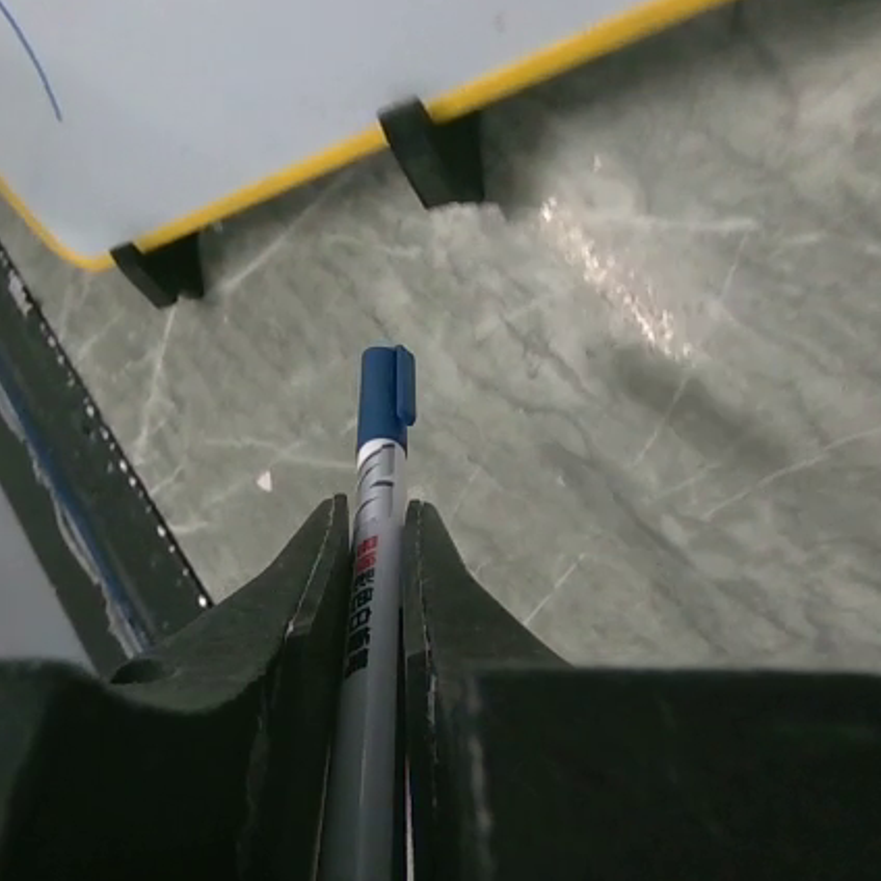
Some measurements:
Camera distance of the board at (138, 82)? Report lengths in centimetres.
26.5
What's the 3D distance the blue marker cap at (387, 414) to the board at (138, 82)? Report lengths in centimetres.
16.2
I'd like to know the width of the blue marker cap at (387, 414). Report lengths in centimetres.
1.2
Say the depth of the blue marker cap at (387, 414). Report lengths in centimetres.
17.8
